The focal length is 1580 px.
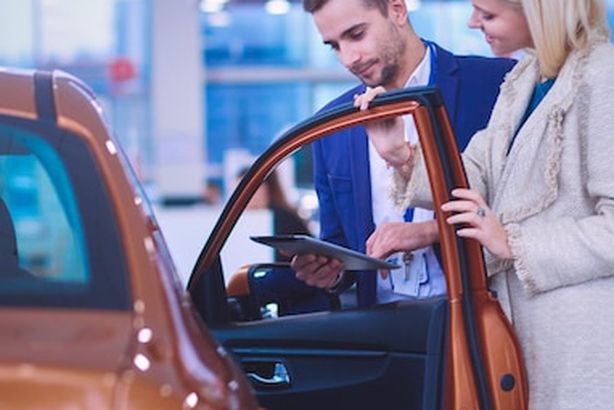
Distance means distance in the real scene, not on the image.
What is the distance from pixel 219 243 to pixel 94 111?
0.96 metres

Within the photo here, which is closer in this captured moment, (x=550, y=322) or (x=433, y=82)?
(x=550, y=322)

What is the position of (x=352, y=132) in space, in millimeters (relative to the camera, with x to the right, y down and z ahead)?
(103, -163, 3569)

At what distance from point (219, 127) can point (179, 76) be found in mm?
1013

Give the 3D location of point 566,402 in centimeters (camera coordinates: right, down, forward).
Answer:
(46, 35, 279)

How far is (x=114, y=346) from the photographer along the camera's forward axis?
67.8 inches

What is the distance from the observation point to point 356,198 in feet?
11.7

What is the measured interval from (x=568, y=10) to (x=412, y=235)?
54 cm

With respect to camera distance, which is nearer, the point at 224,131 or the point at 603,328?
the point at 603,328

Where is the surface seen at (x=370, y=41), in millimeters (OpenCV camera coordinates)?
(145, -373, 3610)

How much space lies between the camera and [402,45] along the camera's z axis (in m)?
3.66

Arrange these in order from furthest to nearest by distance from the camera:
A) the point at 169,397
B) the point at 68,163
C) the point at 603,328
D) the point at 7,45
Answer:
the point at 7,45
the point at 603,328
the point at 68,163
the point at 169,397

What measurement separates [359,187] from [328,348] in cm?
42

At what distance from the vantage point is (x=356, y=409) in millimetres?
3273

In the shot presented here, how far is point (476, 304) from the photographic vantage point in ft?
9.40

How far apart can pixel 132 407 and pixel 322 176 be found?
2.17 meters

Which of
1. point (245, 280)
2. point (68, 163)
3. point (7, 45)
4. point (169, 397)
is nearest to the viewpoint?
point (169, 397)

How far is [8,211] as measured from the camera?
2585 millimetres

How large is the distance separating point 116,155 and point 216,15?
19.1 m

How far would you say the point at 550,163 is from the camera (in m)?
2.85

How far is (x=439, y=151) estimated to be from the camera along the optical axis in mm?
2875

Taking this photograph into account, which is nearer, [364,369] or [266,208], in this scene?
[364,369]

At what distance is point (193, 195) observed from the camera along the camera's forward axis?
668 inches
